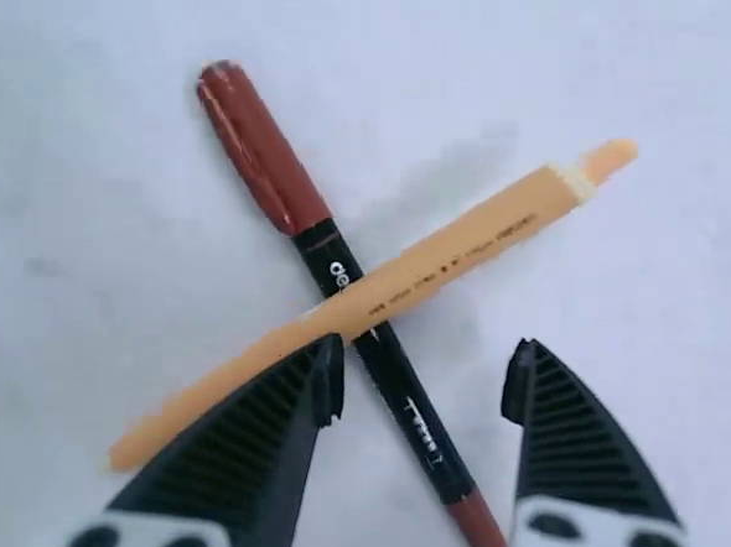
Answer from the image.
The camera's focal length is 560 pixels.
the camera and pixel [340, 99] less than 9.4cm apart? No.
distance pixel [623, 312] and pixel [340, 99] 9.6cm.
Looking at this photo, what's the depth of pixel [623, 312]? 15.2cm.
